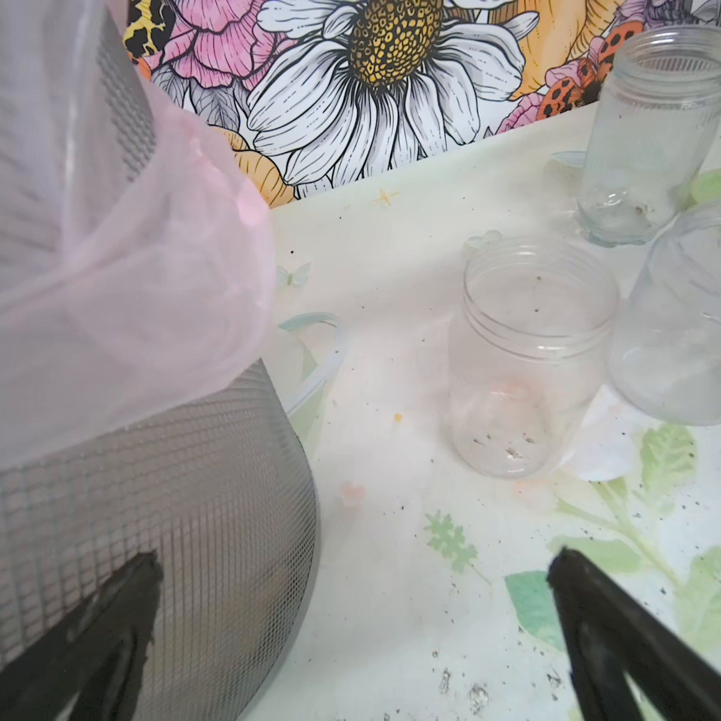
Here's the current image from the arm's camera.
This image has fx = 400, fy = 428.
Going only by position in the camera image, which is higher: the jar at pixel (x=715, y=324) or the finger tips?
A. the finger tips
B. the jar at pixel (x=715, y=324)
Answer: B. the jar at pixel (x=715, y=324)
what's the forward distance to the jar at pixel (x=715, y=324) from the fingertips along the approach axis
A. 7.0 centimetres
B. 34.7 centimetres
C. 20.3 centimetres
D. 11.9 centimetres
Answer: D. 11.9 centimetres
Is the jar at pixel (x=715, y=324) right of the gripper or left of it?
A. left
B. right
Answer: B. right
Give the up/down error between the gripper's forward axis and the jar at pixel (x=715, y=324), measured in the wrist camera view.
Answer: Up 0.9 centimetres
